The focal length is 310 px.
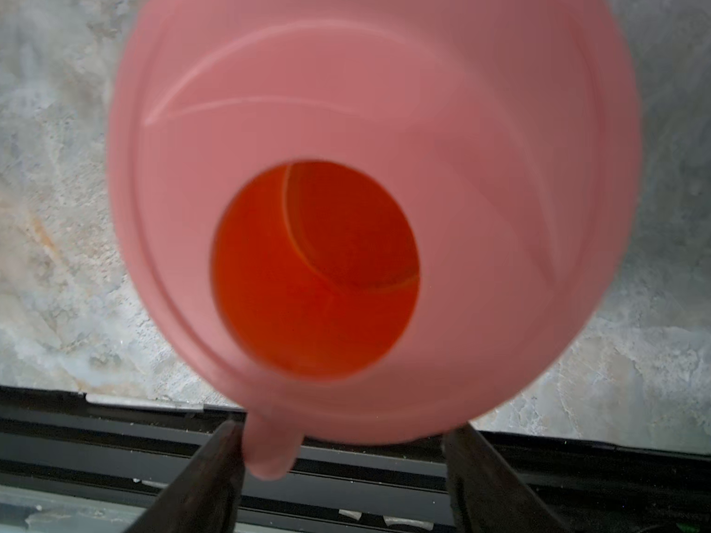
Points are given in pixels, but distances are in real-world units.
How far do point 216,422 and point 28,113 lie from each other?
201mm

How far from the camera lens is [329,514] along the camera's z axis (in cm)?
19.9

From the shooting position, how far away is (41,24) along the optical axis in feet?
0.514

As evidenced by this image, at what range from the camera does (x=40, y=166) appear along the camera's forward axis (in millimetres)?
168

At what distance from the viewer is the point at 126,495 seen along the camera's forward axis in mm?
200

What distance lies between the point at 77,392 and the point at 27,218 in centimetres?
10.6

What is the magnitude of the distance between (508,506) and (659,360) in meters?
0.174

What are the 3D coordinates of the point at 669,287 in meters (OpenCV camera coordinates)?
(0.163, 0.010, 0.174)

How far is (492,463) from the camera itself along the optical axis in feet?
0.253

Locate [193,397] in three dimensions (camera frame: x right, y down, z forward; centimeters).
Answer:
(-10.2, 7.6, 19.0)

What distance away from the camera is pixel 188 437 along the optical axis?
193mm

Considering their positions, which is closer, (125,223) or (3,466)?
(125,223)

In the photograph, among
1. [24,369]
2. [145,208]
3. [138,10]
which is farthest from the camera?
[24,369]

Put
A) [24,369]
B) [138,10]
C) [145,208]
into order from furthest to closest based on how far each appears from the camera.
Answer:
1. [24,369]
2. [138,10]
3. [145,208]

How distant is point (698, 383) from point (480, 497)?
186 mm

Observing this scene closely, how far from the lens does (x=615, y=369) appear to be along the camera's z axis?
7.12 inches

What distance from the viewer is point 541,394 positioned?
0.602 ft

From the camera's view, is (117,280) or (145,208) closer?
(145,208)

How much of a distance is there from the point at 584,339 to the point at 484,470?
0.139 m

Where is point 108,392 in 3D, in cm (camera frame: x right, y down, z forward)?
(-15.8, 7.5, 19.0)

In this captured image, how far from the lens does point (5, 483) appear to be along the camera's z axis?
0.200m

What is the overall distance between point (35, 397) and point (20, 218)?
112 millimetres
